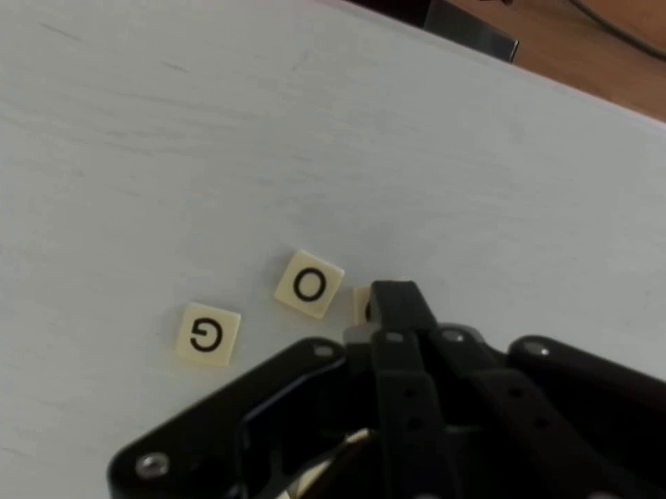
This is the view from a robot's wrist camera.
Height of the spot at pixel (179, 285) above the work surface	0.00 metres
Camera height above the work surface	0.18 metres
